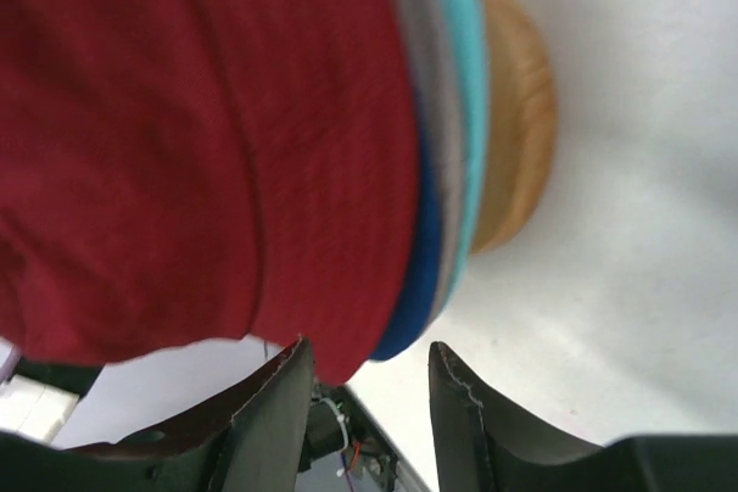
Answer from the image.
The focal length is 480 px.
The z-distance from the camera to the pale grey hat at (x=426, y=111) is 159 millimeters.
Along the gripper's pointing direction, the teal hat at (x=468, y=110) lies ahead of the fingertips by 72 millimeters.
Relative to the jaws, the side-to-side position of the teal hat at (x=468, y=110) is 33 millimeters right.
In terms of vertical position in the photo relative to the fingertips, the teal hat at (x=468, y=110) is further up.
